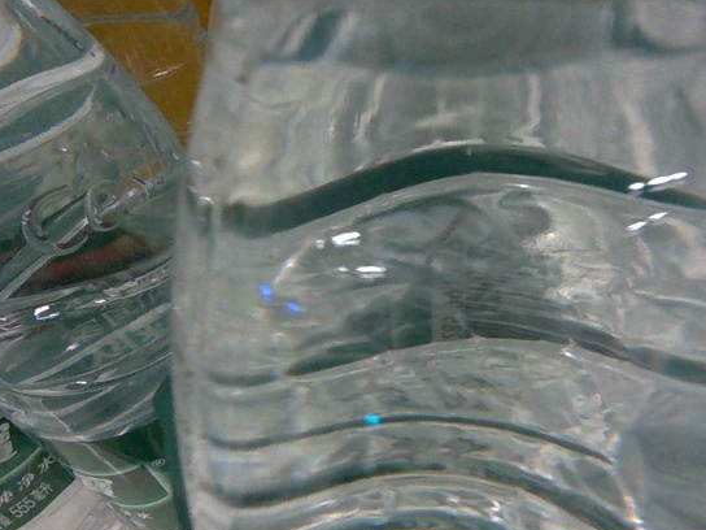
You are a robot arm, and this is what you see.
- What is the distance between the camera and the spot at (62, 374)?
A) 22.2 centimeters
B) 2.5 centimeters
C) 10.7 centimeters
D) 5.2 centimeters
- C)
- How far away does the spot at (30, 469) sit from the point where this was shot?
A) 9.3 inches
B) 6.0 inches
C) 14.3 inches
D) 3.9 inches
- B)
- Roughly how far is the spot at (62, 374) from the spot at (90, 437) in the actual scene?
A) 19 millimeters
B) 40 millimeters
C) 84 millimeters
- A)
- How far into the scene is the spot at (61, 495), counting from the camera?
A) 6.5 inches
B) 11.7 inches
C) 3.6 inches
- A)
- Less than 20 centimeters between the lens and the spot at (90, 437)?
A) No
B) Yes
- B)
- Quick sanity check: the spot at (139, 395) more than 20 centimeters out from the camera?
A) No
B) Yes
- A)
